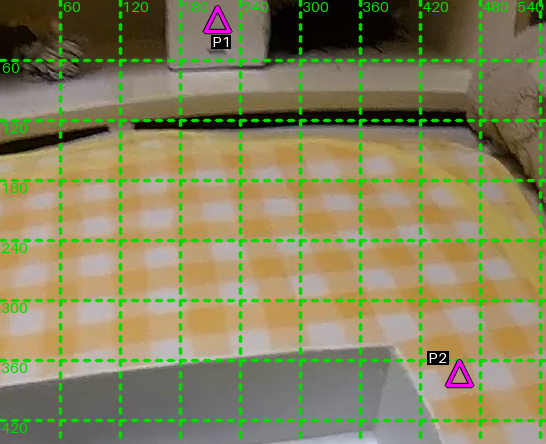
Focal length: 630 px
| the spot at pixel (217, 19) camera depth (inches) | 21.8 |
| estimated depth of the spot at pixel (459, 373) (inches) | 11.9 |
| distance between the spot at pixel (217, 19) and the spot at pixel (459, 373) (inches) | 15.2 |
